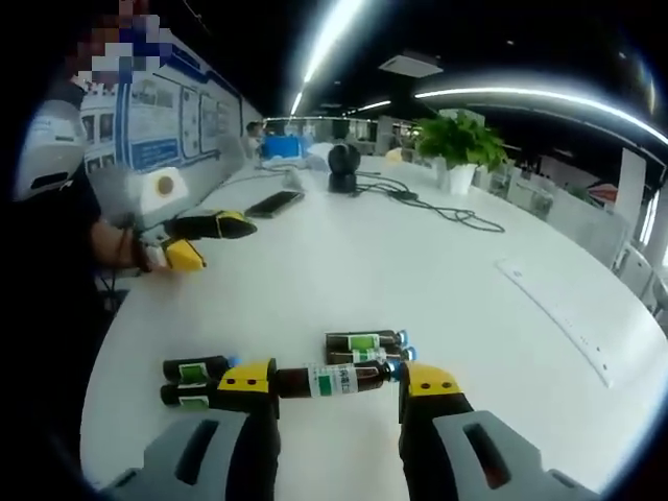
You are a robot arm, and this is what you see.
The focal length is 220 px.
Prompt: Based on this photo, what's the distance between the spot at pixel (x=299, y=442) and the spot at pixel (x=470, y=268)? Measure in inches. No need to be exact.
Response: 13

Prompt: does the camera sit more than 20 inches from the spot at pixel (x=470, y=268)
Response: Nope.

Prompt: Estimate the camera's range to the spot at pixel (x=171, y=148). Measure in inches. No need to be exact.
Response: 74

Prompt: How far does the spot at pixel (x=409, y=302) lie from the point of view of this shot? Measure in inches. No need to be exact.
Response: 9

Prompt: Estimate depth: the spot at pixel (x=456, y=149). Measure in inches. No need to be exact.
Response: 25

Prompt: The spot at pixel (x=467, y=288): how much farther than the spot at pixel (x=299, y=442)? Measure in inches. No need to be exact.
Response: 6

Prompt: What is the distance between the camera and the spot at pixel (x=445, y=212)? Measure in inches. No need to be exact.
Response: 21

